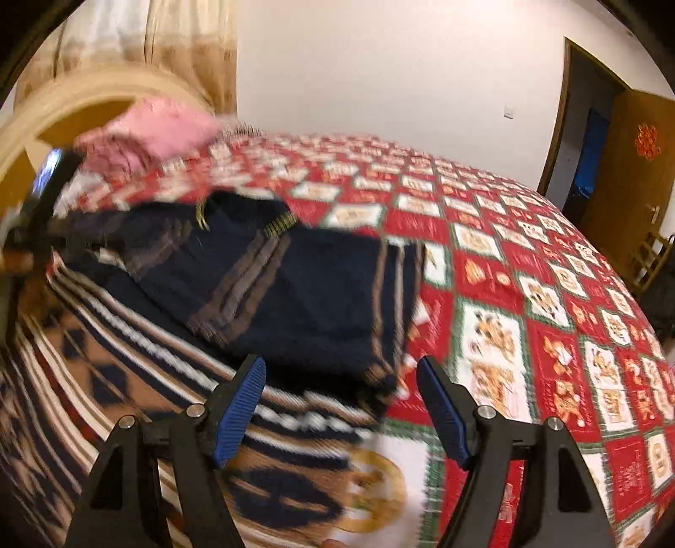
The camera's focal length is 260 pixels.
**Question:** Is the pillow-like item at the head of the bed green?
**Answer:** No, it is pink.

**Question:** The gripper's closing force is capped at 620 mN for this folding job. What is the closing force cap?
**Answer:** 620 mN

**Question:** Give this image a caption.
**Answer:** A gripper faces folded knitwear on a brightly patterned bed.

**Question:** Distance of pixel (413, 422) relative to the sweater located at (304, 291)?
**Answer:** approx. 133 mm

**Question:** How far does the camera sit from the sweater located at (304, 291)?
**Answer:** approx. 215 mm

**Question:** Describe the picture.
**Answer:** A black gripper with blue pads is open in front of a folded navy garment and a patterned knit on a bed with a red and white patterned cover, with a wooden door open in the background.

